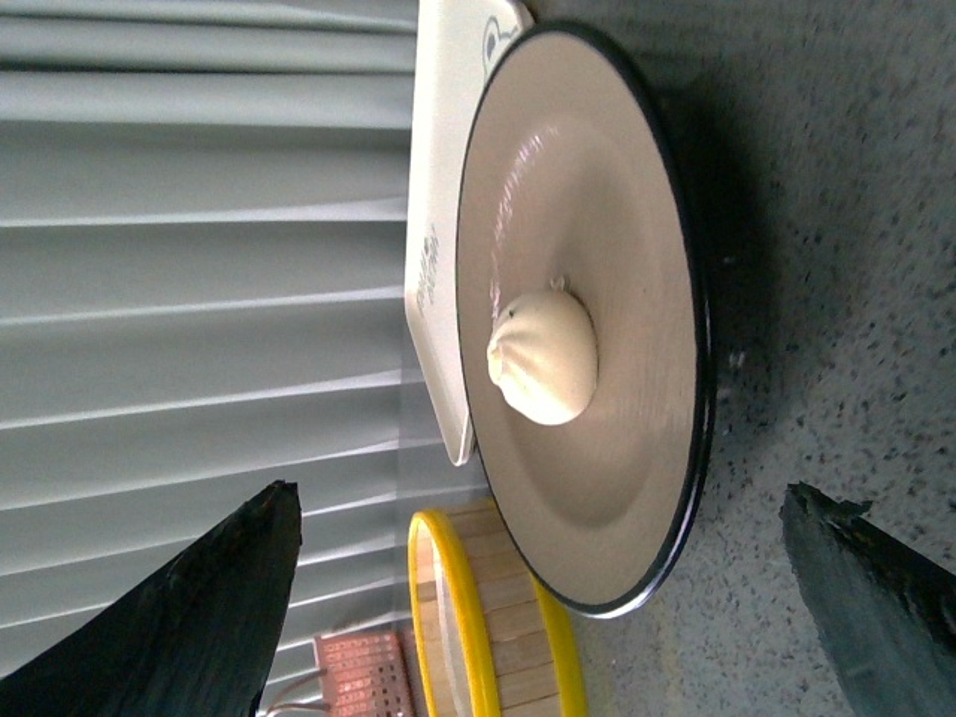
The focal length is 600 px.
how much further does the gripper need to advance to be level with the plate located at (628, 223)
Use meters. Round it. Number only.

0.13

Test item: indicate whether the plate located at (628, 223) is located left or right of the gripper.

right

